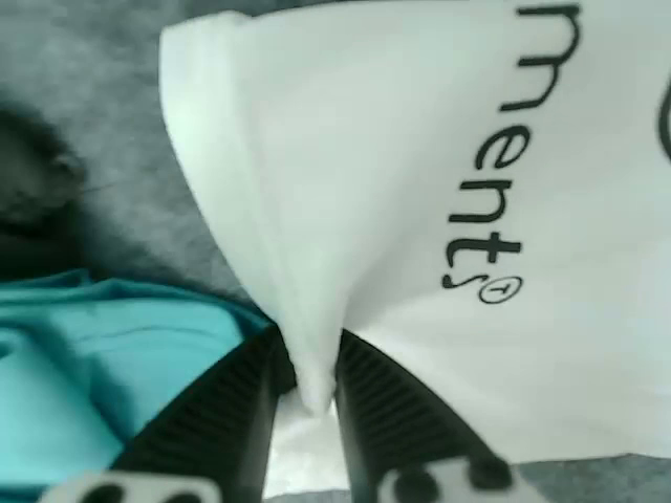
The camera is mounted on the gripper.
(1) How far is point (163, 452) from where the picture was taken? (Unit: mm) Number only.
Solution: 84
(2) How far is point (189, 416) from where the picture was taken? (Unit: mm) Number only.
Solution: 93
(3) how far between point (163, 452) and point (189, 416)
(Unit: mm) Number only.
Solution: 9
